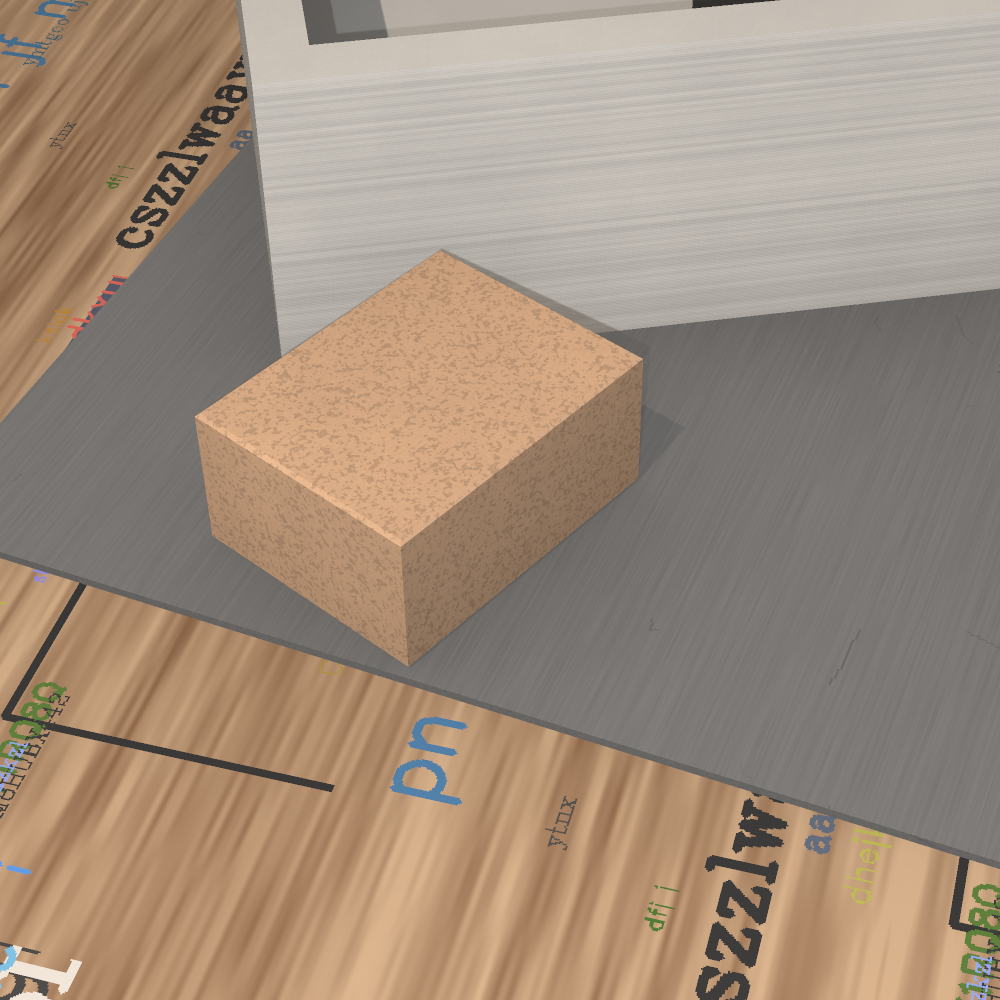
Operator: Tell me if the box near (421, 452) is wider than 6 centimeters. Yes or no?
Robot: Yes
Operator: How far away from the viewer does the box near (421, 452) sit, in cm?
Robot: About 41.8 centimeters
